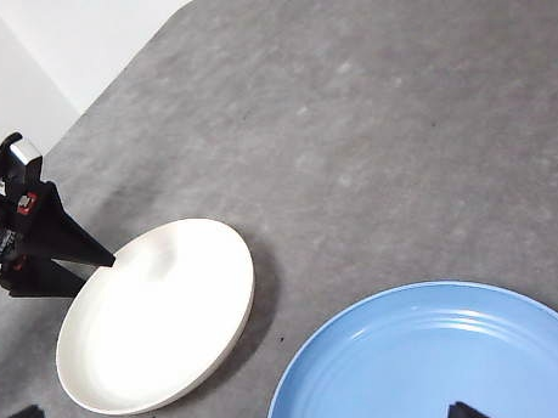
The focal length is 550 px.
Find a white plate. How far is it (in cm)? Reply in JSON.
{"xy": [153, 321], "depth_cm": 49.7}
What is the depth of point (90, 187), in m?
0.700
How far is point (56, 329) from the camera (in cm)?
56.1
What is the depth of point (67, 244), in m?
0.469
